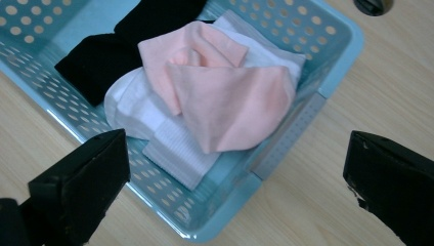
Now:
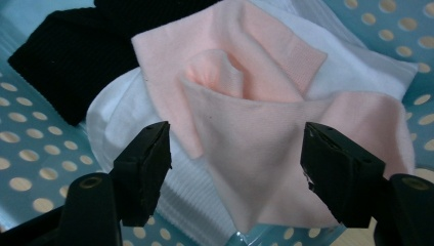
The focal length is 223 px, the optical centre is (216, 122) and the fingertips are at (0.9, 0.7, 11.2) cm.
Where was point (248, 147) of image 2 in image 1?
[205, 92]
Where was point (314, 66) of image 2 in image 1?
[242, 53]
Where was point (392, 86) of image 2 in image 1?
[292, 67]
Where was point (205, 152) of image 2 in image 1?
[182, 109]
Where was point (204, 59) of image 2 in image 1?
[179, 53]
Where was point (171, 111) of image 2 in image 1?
[161, 86]
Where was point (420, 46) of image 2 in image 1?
[301, 43]
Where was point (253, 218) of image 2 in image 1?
[213, 147]
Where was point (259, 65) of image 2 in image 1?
[210, 53]
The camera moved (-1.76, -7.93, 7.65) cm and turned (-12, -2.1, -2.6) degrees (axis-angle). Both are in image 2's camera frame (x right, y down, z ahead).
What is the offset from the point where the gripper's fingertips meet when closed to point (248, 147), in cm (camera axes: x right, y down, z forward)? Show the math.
In image 1: (205, 92)
Lens distortion: small
Corrected for the turn = (205, 92) rotated by (12, 2.1, 2.6) degrees = (215, 42)
Disparity in y = 42 - 147 = -105 px
Pixels from centre = 42 - 122 = -80 px
Depth = (focal length × move down - pixels from centre × move ahead) / disparity = (223 × (-7.93) - (-80) × 7.65) / (-105) = (-1768.39 - (-612)) / (-105) = -1156.39 / (-105) = 11.0 cm
Right of the camera = (x - centre x) × depth / focal length = (248 - 216) × 11.0 / 223 = 1.6 cm
Down from the camera = (y - centre y) × depth / focal length = (147 - 122) × 11.0 / 223 = 1.2 cm
From the fingertips = (right, down, depth) - fingertips = (1.6, 1.2, 11.0) - (0.9, 0.7, 11.2) = (0.7, 0.5, -0.2) cm
Between the fingers? yes
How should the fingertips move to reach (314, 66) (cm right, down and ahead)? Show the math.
In image 1: (242, 53)
Lens distortion: small
Corrected for the turn = (242, 53) rotated by (12, 2.1, 2.6) degrees = (258, -2)
Disparity in y = -2 - 66 = -68 px
Pixels from centre = -2 - 122 = -124 px
Depth = (focal length × move down - pixels from centre × move ahead) / disparity = (223 × (-7.93) - (-124) × 7.65) / (-68) = (-1768.39 - (-948.6)) / (-68) = -819.79 / (-68) = 12.1 cm
Right of the camera = (x - centre x) × depth / focal length = (314 - 216) × 12.1 / 223 = 5.3 cm
Down from the camera = (y - centre y) × depth / focal length = (66 - 122) × 12.1 / 223 = -3.0 cm
From the fingertips = (right, down, depth) - fingertips = (5.3, -3.0, 12.1) - (0.9, 0.7, 11.2) = (4.4, -3.7, 0.9) cm
Between the fingers? no
